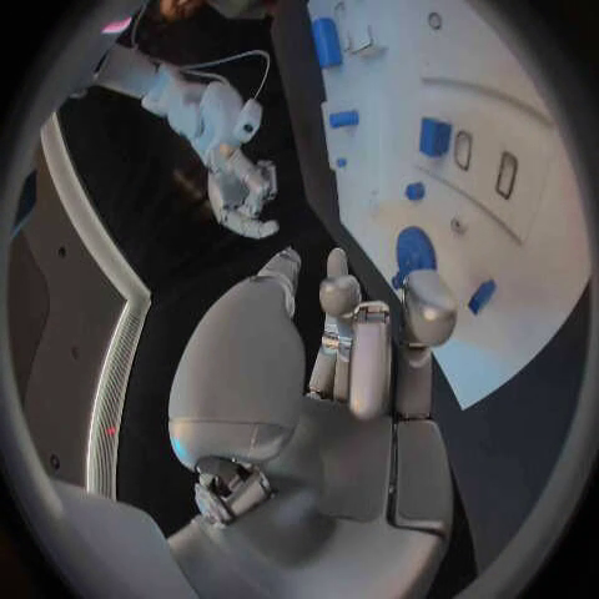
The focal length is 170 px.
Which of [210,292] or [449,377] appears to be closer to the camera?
[449,377]

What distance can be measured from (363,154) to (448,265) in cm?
16.2

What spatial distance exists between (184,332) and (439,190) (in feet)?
3.689

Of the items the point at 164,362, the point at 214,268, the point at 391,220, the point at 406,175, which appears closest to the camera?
the point at 406,175

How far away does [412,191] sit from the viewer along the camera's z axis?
0.445 feet

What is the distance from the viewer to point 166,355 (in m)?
0.784

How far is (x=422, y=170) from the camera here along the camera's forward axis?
0.121 metres

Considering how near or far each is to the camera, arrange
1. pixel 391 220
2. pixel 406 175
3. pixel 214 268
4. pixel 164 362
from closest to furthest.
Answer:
pixel 406 175
pixel 391 220
pixel 164 362
pixel 214 268

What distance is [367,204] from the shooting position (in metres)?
0.250

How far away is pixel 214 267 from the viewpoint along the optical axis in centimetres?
108.4

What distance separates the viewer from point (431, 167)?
106 millimetres

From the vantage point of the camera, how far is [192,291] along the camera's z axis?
1.027m

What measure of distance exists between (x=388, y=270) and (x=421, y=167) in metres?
0.153

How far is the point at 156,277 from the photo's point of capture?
46.23 inches

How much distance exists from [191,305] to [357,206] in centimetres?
106.9

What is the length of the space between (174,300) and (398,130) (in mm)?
1423

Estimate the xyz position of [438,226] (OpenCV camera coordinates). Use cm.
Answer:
(13.3, -5.7, 12.8)

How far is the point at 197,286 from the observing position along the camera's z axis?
1039mm

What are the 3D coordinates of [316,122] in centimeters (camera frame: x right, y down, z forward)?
(3.2, -33.0, 31.3)

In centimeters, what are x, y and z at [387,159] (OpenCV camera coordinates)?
(10.2, -13.5, 16.2)

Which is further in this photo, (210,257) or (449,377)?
(210,257)
